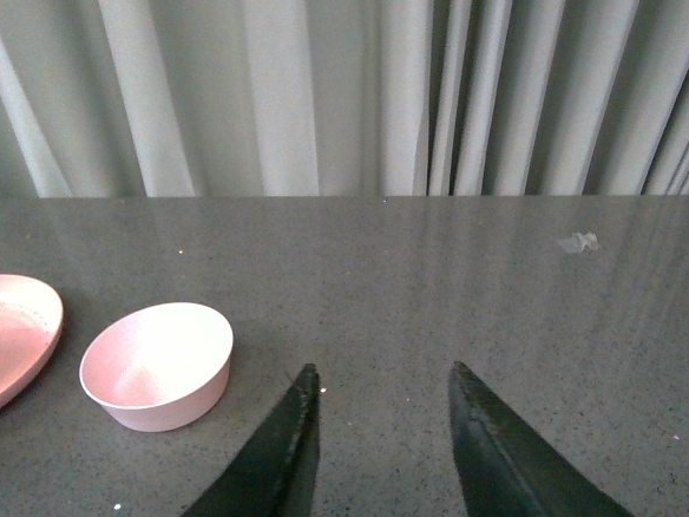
[request] Report the depth value at the bowl at (158,366). Answer in millimeters.
[reply] Around 415mm.
[request] how far apart pixel (579,433) and pixel (319,180)
Answer in millimeters.
[reply] Around 485mm.
[request] Camera distance of pixel (522,183) in millimeters?
[reply] Around 700mm.
